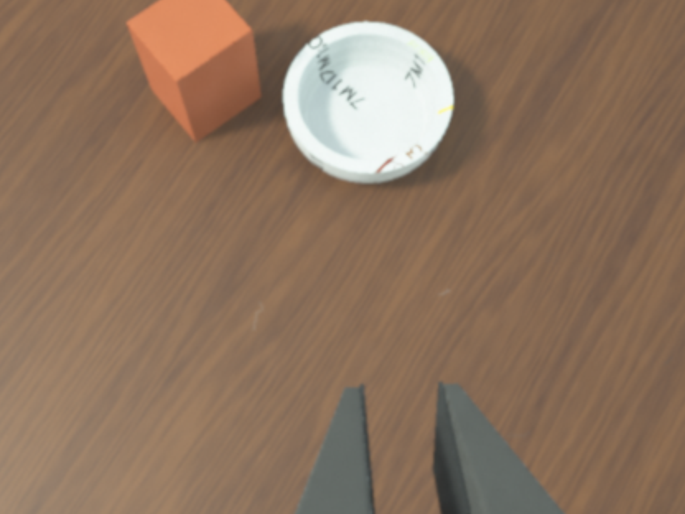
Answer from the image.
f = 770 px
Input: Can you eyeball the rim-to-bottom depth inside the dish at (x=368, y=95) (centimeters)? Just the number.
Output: 1.6
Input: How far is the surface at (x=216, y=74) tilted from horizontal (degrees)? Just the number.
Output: 90
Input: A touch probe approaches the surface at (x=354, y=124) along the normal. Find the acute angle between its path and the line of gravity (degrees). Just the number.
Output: 0
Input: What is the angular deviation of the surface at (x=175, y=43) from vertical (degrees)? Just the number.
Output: 90
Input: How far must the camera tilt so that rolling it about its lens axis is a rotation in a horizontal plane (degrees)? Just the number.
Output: 20
